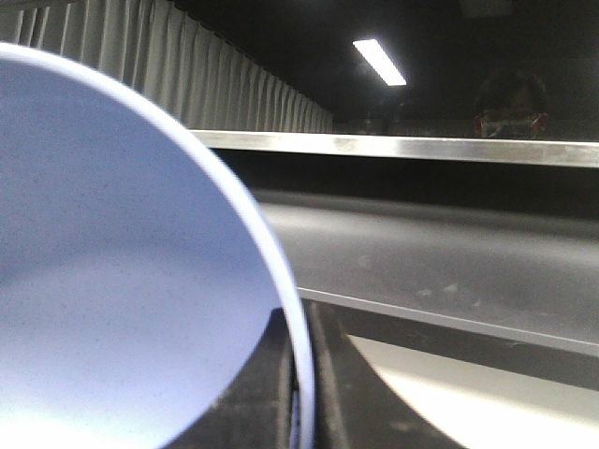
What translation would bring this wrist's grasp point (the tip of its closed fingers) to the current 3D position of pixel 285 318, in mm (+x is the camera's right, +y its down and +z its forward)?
(-5, -8, -13)

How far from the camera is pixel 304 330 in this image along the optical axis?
0.094 m

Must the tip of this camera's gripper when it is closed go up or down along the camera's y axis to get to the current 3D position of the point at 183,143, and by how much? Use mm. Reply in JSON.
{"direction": "up", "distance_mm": 47}

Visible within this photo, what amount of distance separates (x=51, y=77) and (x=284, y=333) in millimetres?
79

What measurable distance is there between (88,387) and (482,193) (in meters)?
0.288

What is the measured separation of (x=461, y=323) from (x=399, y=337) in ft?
0.134

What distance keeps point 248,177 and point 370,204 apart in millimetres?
123

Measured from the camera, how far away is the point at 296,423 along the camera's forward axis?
88 mm

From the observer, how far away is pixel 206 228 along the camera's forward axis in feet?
0.441

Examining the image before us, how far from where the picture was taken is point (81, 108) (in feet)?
0.391

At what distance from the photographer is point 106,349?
5.85 inches

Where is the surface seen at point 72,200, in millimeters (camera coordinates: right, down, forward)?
(-71, -4, 141)

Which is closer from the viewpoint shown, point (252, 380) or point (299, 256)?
point (252, 380)

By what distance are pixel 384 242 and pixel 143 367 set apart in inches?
9.39

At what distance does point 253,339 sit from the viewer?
136mm

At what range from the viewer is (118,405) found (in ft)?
0.480

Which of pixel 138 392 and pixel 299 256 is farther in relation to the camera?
pixel 299 256

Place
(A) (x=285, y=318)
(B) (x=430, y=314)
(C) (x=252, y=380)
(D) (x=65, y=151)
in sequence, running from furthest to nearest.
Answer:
(B) (x=430, y=314) > (D) (x=65, y=151) > (A) (x=285, y=318) > (C) (x=252, y=380)

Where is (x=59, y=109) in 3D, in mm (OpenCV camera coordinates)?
(-63, -27, 120)

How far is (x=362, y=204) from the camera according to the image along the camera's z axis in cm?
37.5

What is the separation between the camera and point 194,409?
0.467ft

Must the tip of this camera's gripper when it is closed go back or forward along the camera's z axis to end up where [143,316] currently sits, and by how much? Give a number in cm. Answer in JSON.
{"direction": "forward", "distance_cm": 3.0}

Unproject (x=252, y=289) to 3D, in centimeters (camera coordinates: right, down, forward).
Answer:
(-1.5, 2.2, 13.4)

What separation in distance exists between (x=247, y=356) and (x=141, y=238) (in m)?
0.049

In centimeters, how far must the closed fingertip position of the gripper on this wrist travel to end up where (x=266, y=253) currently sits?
3.1

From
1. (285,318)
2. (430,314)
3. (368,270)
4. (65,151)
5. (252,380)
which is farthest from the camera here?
(368,270)
